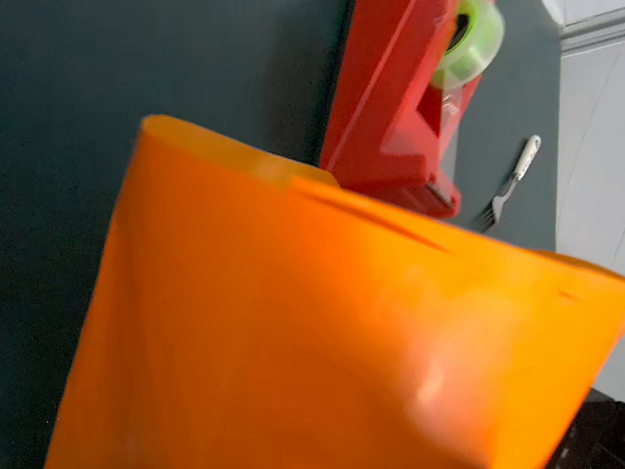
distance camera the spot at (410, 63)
Approx. 24.7 cm.
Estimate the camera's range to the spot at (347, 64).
Approx. 27.3 cm.
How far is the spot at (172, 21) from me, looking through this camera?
Approx. 19.5 cm.
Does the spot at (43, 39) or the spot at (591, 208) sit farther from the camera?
The spot at (591, 208).
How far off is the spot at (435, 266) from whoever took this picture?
Approx. 7.3 cm.
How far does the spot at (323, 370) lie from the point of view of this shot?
Approx. 7.3 cm.
